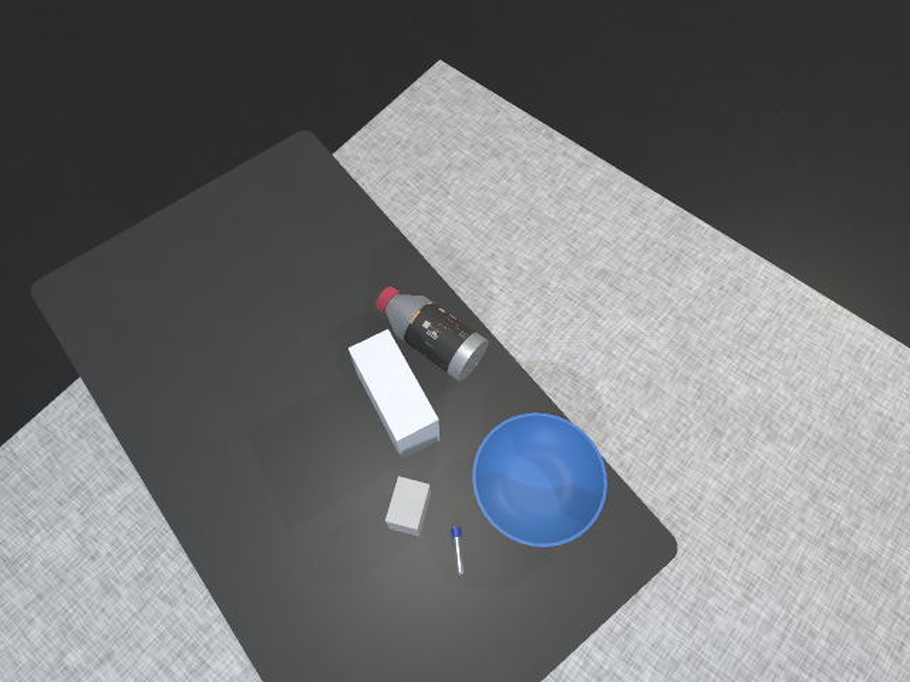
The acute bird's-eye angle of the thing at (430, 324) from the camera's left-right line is 38°.
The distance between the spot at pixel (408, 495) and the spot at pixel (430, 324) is 0.181 m.
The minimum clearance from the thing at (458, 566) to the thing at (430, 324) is 0.153 m.
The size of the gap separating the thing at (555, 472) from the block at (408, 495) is 0.043 m.
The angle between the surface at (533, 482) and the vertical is 90°.
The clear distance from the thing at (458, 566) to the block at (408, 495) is 0.029 m.
